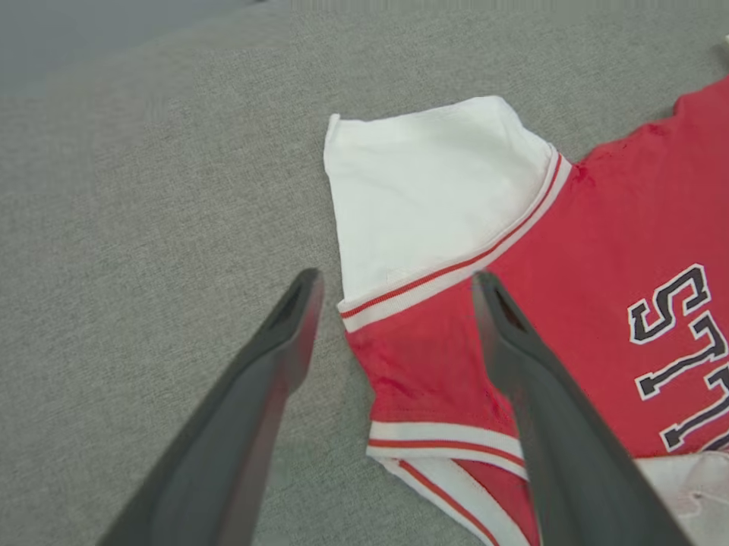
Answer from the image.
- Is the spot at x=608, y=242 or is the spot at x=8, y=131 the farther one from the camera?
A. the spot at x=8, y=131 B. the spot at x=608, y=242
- A
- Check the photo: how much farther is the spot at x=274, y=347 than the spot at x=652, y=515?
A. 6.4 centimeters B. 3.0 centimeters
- B
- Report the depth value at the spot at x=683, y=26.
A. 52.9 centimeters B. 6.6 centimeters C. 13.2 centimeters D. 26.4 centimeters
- D
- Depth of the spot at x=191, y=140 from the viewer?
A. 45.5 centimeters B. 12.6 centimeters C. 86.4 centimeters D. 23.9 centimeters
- D
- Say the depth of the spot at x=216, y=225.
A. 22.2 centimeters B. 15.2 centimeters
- A
